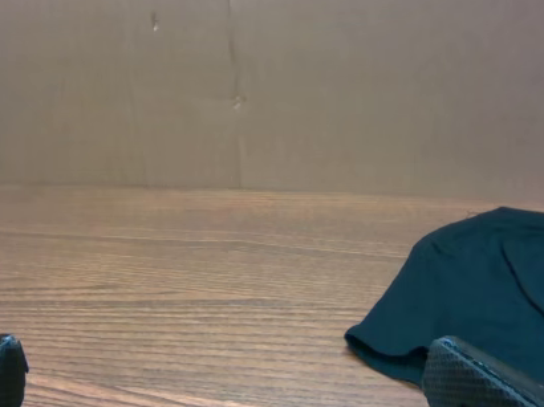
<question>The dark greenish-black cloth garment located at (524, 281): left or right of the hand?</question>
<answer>right</answer>
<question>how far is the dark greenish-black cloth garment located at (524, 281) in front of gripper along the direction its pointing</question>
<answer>Approx. 26.0 cm.</answer>
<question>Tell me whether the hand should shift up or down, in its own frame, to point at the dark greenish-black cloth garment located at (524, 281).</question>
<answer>Down.</answer>
